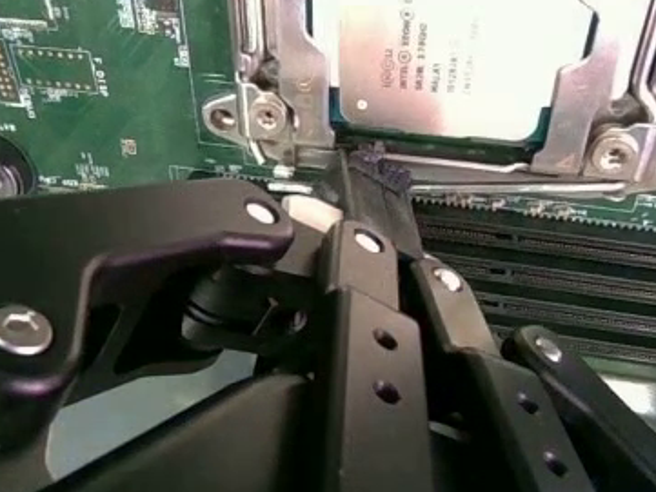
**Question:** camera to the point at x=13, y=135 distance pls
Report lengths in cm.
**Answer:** Around 17.8 cm.

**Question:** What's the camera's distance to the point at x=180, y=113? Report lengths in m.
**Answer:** Around 0.162 m.

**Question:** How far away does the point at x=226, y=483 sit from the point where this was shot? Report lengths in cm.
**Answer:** Around 7.1 cm.

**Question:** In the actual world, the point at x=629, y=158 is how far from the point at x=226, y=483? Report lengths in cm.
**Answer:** Around 10.3 cm.

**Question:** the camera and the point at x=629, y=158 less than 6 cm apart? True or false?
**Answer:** False.

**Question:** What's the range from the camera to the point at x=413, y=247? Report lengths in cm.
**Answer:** Around 13.2 cm.

